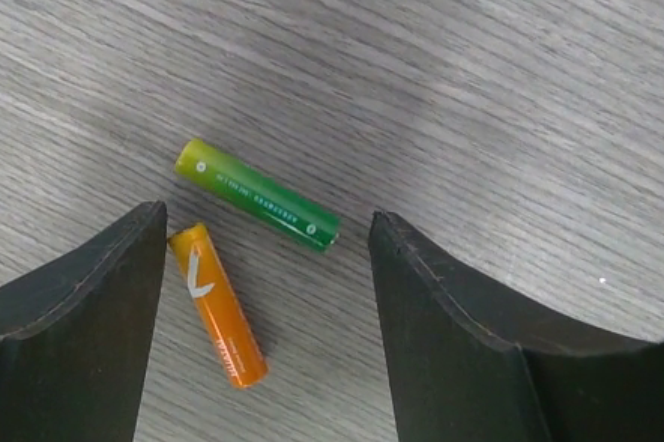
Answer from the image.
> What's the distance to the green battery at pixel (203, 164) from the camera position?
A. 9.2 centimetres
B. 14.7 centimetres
B
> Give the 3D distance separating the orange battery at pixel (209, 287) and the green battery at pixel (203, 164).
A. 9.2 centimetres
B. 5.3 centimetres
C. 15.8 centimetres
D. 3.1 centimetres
D
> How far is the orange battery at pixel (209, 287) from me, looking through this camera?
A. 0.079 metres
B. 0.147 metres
B
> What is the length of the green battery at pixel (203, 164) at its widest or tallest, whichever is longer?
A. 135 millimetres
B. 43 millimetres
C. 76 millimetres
B
